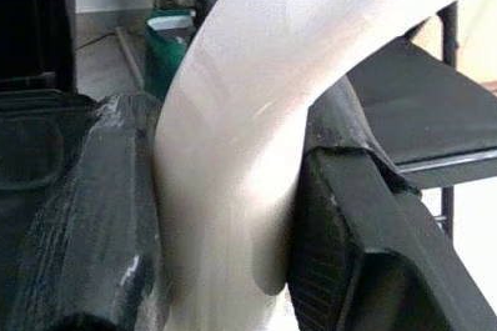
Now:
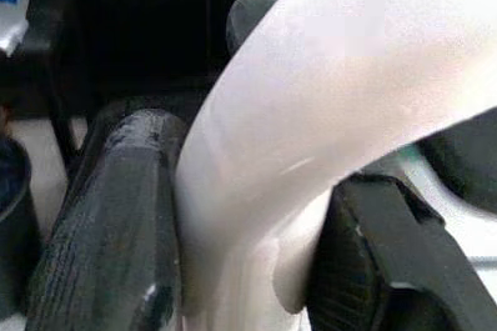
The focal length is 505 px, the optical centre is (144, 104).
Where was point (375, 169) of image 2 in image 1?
on the gripper
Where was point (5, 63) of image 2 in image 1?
out of view
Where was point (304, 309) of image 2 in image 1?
on the gripper
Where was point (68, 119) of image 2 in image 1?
out of view
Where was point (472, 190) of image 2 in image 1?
hidden
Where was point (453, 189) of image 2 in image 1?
hidden
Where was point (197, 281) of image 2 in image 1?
on the gripper
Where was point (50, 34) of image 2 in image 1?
out of view
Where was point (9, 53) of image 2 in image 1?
out of view
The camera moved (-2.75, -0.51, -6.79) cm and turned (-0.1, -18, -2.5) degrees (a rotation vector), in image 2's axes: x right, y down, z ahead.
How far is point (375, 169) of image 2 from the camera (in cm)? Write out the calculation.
In image 1: it moves with the camera, so can't triangulate
Depth ≈ 6.5 cm
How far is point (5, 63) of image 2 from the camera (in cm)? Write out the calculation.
In image 1: out of view, so can't triangulate
Depth ≈ 82.0 cm
